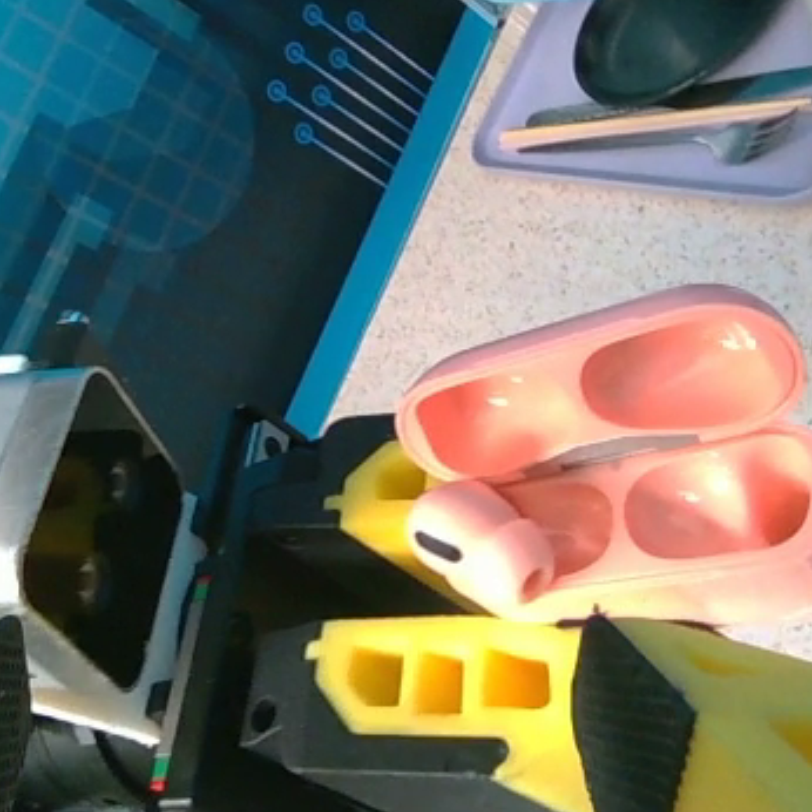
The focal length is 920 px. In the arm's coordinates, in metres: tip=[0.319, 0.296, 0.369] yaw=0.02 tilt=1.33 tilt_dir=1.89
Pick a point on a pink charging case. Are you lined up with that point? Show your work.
Pink charging case: at (658, 454)
Where the gripper would land if lowered straight down: right of the image
Offset right in the image ≈ 0.018 m (measured parallel to the ground, though from here the point appears left of the landing spot)
Offset up in the image ≈ 0.040 m
Image right, in the arm's axes = (cos(yaw), sin(yaw)) = (cos(0.02), sin(0.02)) = (1.000, 0.020)
Image up, in the arm's axes = (-sin(yaw), cos(yaw)) = (-0.020, 1.000)
Move = offset right · image right + offset up · image up = 0.018 · (1.000, 0.020) + 0.040 · (-0.020, 1.000) = (0.017, 0.040) m
Target = tip + move = (0.319, 0.296) + (0.017, 0.040) = (0.336, 0.336) m
Distance to move = √(0.017² + 0.040²) = 0.043 m
Lined up (within 0.02 m)? 0.043 ≥ 0.02, so no
